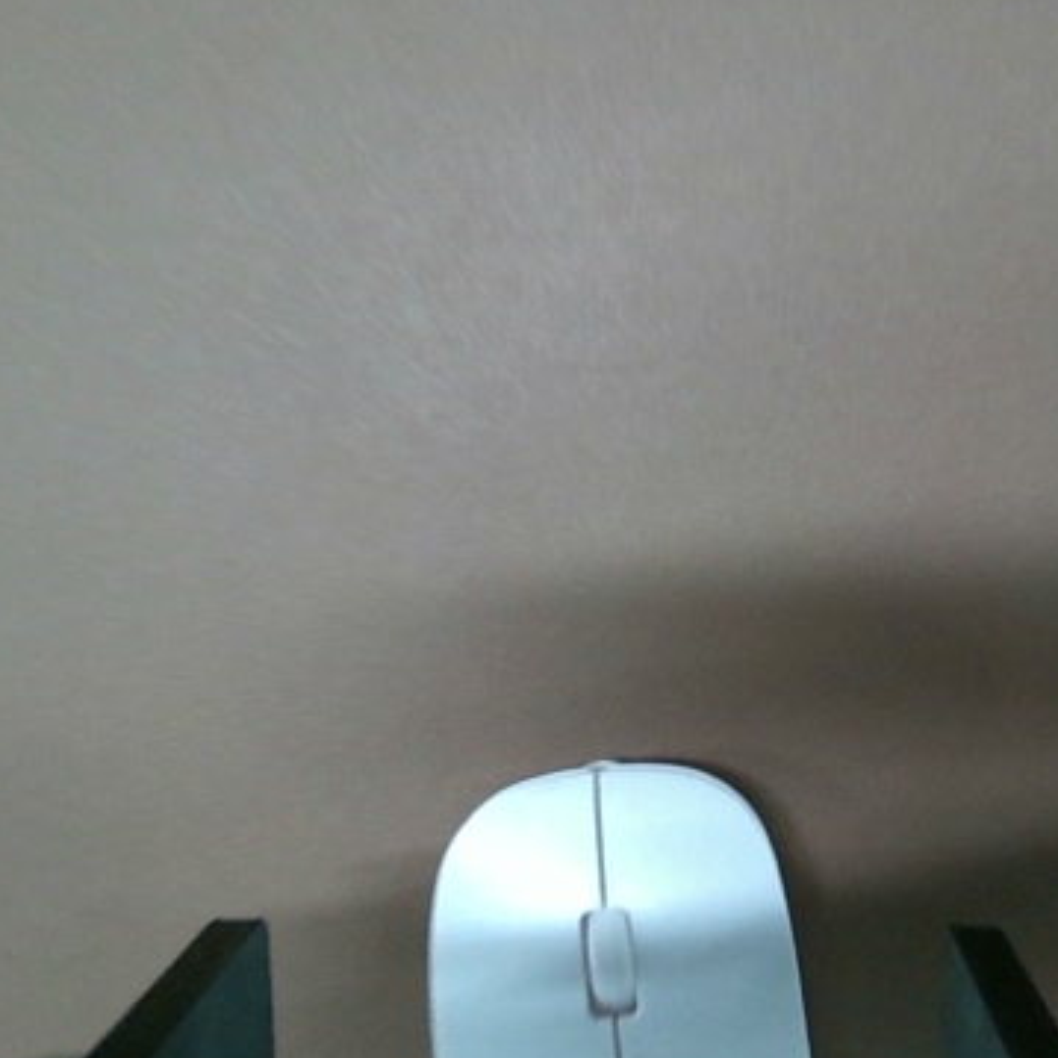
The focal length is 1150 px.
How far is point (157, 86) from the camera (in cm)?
17.7
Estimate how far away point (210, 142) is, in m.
0.178
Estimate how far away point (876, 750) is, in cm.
18.4
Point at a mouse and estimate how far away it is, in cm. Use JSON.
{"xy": [617, 985], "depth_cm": 17.7}
